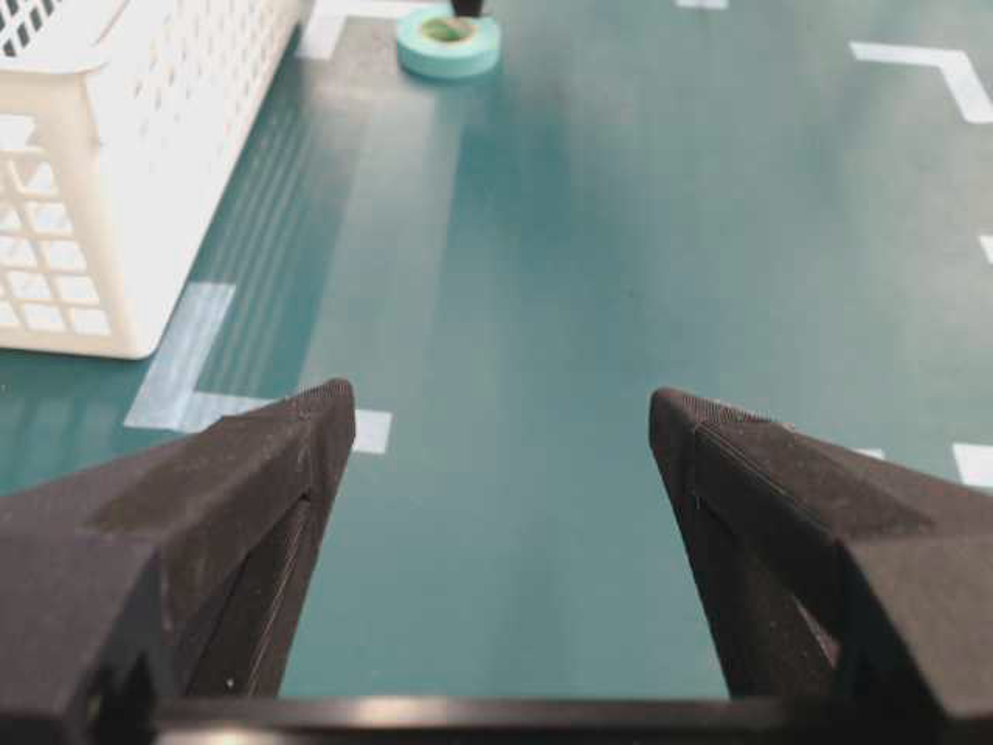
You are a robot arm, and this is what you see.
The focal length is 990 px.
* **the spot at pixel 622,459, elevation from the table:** 0.0 centimetres
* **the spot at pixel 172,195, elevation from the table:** 4.5 centimetres
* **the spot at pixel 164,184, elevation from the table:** 5.3 centimetres
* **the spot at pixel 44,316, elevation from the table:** 2.0 centimetres
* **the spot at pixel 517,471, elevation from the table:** 0.0 centimetres
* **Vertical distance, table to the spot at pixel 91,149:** 9.5 centimetres
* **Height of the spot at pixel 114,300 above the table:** 3.3 centimetres
